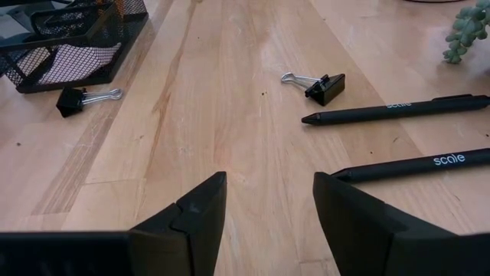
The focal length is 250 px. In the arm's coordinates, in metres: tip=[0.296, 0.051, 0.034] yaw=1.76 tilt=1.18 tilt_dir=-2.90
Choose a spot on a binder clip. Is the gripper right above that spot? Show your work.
Binder clip: pixel (327, 87)
Where the gripper would land: (274, 226)
Gap right in the picture: about 0.052 m
Gap up in the picture: about 0.110 m
Picture right, in the arm's axes = (cos(yaw), sin(yaw)) = (cos(1.76), sin(1.76)) = (-0.188, 0.982)
Picture up, in the arm's axes = (-sin(yaw), cos(yaw)) = (-0.982, -0.188)
Move = gap right * picture right + gap up * picture up = 0.052 * (-0.188, 0.982) + 0.110 * (-0.982, -0.188) = (-0.118, 0.030) m
New position = tip + move = (0.296, 0.051) + (-0.118, 0.030) = (0.178, 0.081) m
Distance to move = sqrt((-0.118)^2 + 0.030^2) = 0.122 m
Lined up (within 0.02 m)? 0.122 >= 0.02, so no
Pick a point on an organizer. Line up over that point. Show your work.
Organizer: pixel (72, 54)
Where the gripper would land: (274, 226)
Gap right in the picture: about -0.217 m
Gap up in the picture: about 0.210 m
Picture right, in the arm's axes = (cos(yaw), sin(yaw)) = (cos(1.76), sin(1.76)) = (-0.188, 0.982)
Picture up, in the arm's axes = (-sin(yaw), cos(yaw)) = (-0.982, -0.188)
Move = gap right * picture right + gap up * picture up = -0.217 * (-0.188, 0.982) + 0.210 * (-0.982, -0.188) = (-0.165, -0.253) m
New position = tip + move = (0.296, 0.051) + (-0.165, -0.253) = (0.131, -0.202) m
Distance to move = sqrt((-0.165)^2 + (-0.253)^2) = 0.302 m
Lined up before the move (within 0.02 m)? 0.302 >= 0.02, so no
